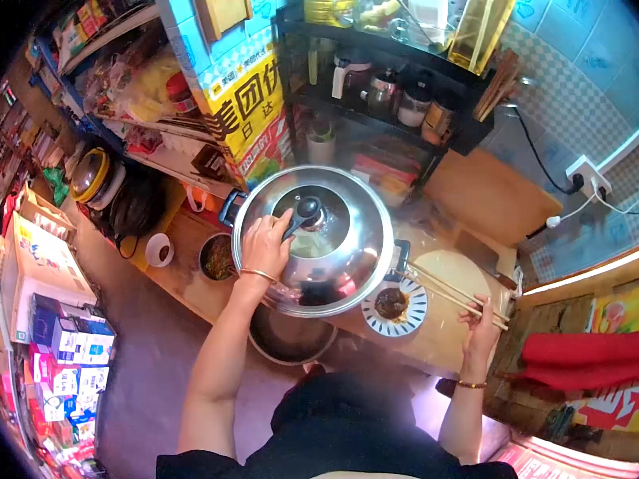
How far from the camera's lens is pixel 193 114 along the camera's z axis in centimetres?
44.5

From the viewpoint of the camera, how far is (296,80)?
0.534m

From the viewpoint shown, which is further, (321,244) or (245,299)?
(321,244)

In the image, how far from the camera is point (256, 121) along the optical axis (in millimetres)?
493

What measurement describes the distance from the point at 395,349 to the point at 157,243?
42.63 inches

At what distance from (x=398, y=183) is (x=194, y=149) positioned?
2.542 feet

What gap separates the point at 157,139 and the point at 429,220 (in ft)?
3.564

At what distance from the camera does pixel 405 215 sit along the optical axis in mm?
774

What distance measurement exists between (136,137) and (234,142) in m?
0.693

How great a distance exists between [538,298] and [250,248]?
3.714 feet

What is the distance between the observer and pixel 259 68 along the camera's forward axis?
40.0 cm

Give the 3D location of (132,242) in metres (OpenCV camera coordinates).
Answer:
(-1.021, 0.006, 1.056)

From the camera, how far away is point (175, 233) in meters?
1.052

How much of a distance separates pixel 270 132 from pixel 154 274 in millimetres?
915

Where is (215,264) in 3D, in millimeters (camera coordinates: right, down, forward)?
(-426, 98, 940)

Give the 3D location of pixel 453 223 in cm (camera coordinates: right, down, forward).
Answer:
(47.3, -6.2, 78.0)

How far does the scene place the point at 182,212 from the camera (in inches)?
43.46

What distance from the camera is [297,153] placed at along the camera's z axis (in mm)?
758

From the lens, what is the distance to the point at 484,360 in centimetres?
31.3
